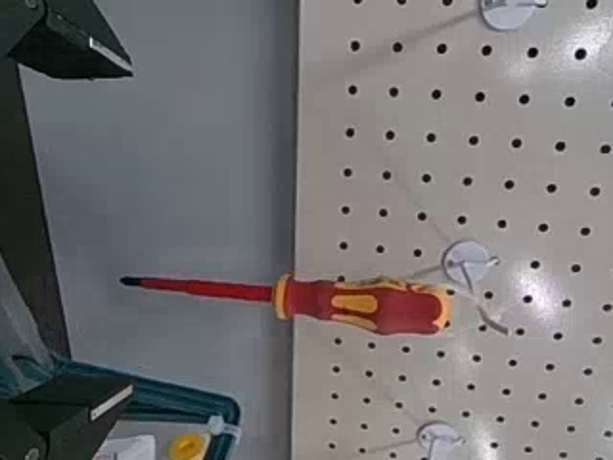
Quick one: depth of the spot at pixel x=228, y=313? Answer in a sentence. It's about 408 mm away.
Let me know the depth of the screwdriver at x=336, y=301. Answer in a sentence. The screwdriver at x=336, y=301 sits about 235 mm away.
